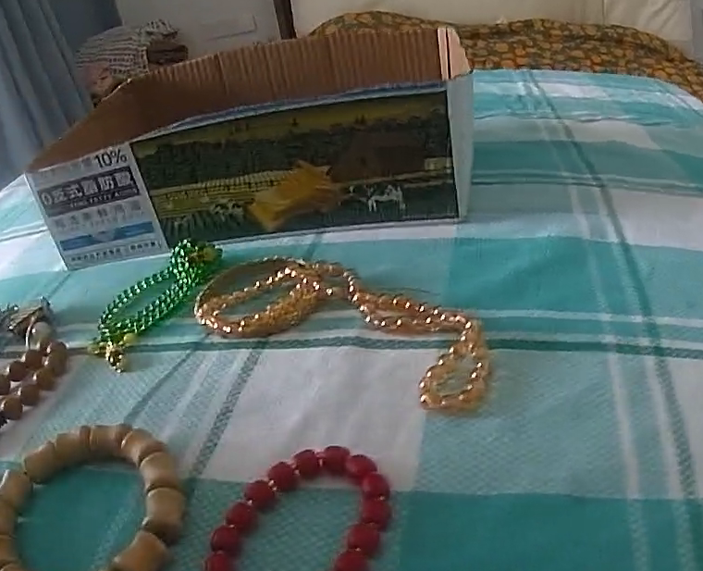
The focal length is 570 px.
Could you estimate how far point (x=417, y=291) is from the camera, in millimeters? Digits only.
278

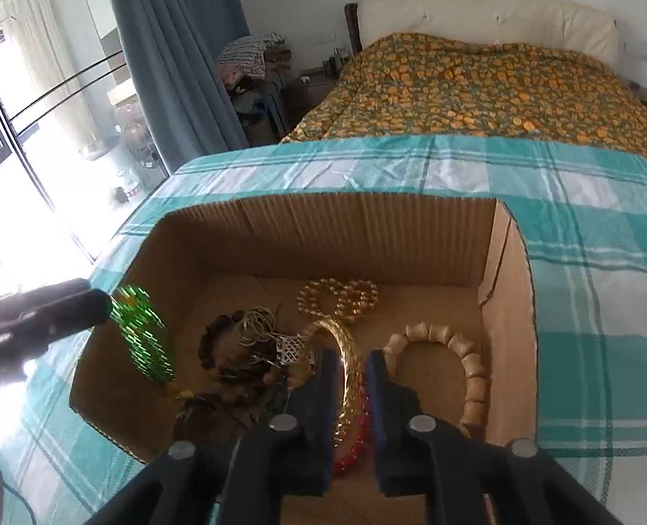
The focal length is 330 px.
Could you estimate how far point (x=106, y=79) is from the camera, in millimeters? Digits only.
1961

